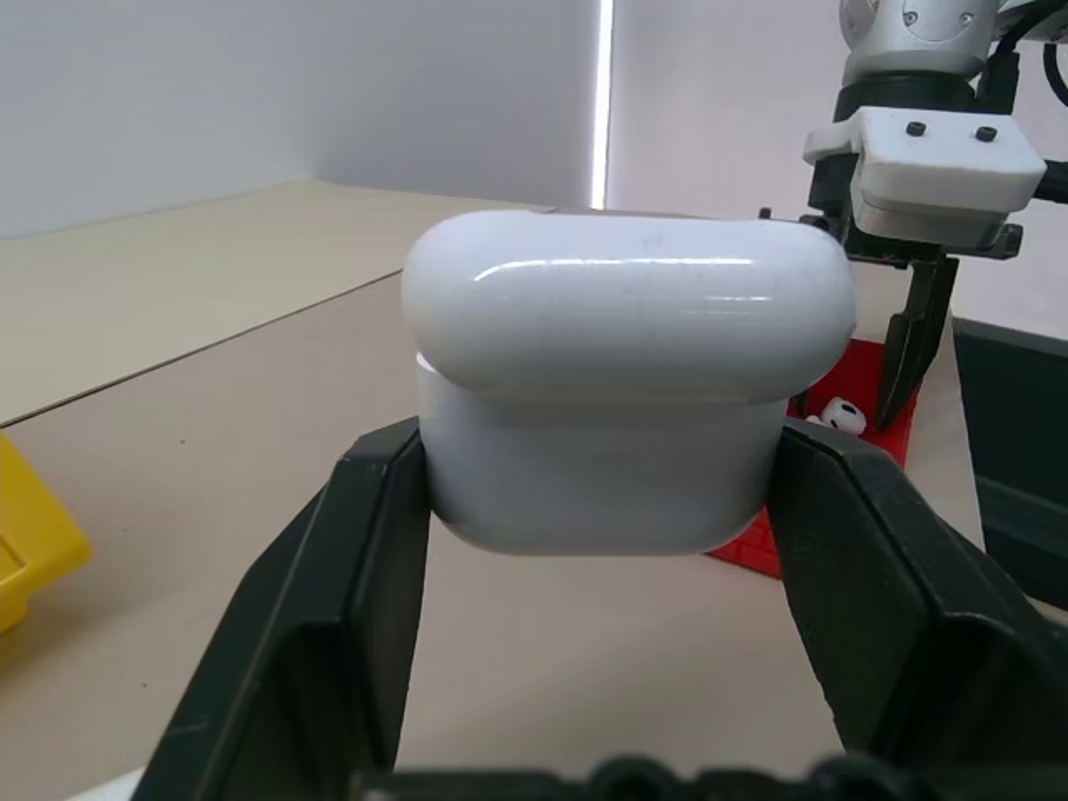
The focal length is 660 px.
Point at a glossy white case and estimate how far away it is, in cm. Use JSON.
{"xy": [613, 362], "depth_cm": 7.0}
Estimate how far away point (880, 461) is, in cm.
7.6
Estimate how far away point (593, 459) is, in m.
0.085
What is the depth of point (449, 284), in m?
0.068
